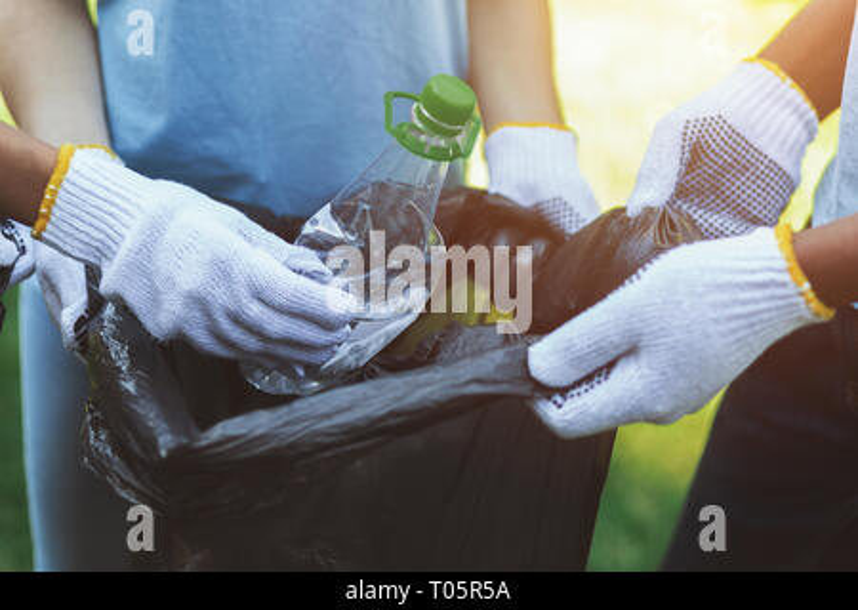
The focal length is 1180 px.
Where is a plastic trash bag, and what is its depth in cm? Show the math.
Position in the image: (351, 447)
Edge pixels: (84, 450), (611, 439)
Span in the image = sqrt((611 - 84)**2 + (450 - 439)**2) = 527 px
Physical span ~ 31.0 cm
Distance = focal length * physical span / span in the image = 1180 * 31.0 / 527 = 69.4 cm
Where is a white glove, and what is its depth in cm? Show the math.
Position in the image: (191, 265)
Edge pixels: (50, 189), (340, 342)
Span in the image = sqrt((340 - 50)**2 + (342 - 189)**2) = 328 px
Physical span ~ 20.3 cm
Distance = focal length * physical span / span in the image = 1180 * 20.3 / 328 = 73.0 cm
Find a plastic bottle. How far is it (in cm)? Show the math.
Position in the image: (386, 227)
Edge pixels: (309, 391), (454, 79)
Span in the image = sqrt((454 - 309)**2 + (391 - 79)**2) = 344 px
Physical span ~ 24.4 cm
Distance = focal length * physical span / span in the image = 1180 * 24.4 / 344 = 83.7 cm
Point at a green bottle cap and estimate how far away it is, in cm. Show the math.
Position in the image: (437, 119)
Edge pixels: (388, 128), (475, 113)
Span in the image = sqrt((475 - 388)**2 + (128 - 113)**2) = 88 px
Physical span ~ 5.4 cm
Distance = focal length * physical span / span in the image = 1180 * 5.4 / 88 = 72.4 cm
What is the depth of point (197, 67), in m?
0.827
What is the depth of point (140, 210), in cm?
72.6
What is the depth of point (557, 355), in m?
0.689
